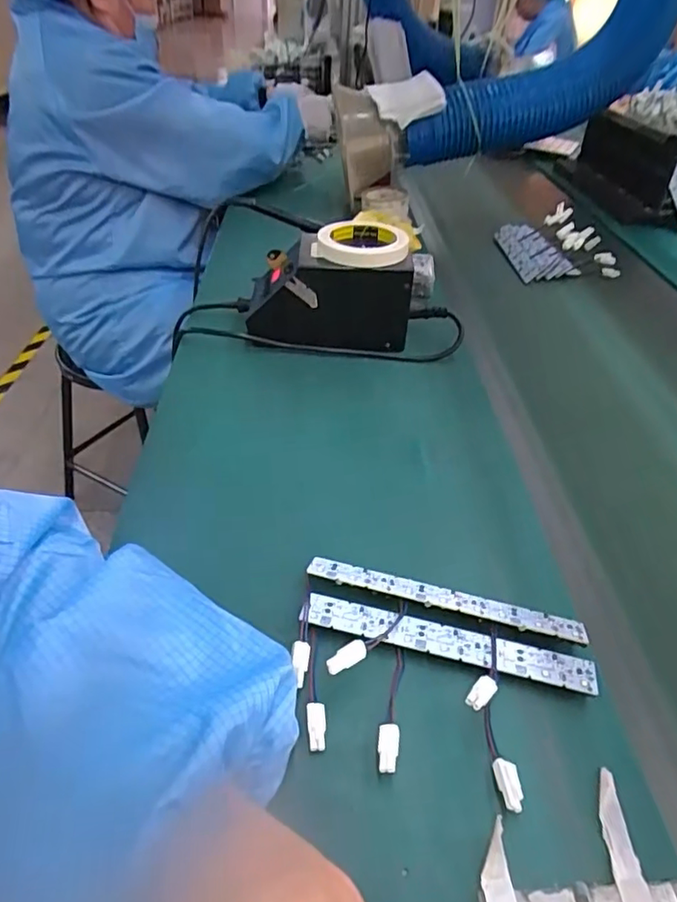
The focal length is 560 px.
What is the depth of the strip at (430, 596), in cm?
39.2
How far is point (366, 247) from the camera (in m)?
0.62
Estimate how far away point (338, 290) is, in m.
0.61
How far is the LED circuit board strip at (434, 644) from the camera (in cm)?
37.1
